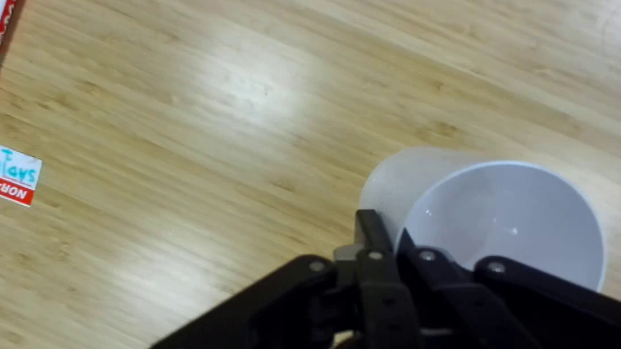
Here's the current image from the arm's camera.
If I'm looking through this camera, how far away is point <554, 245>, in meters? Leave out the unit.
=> 0.172
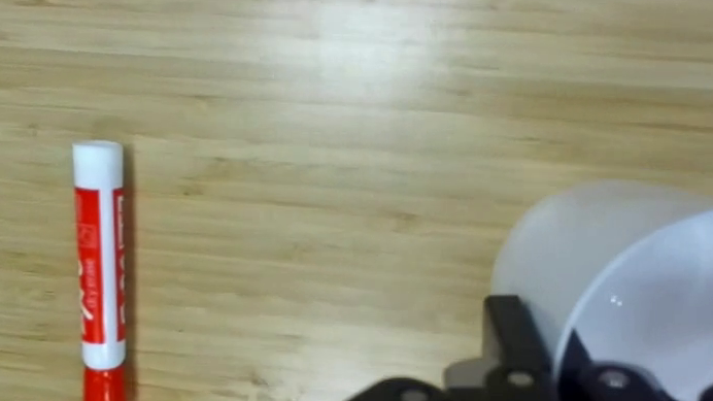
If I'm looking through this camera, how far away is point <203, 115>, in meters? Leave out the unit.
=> 0.306
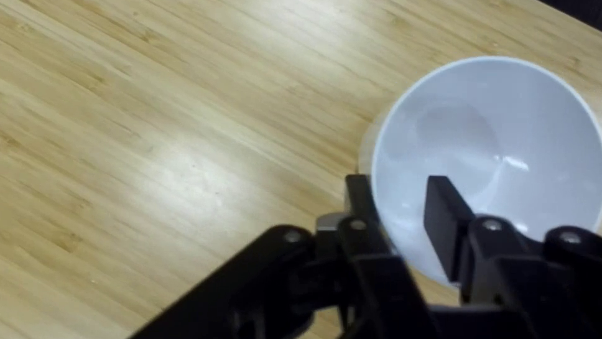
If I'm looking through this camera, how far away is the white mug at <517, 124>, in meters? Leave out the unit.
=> 0.195
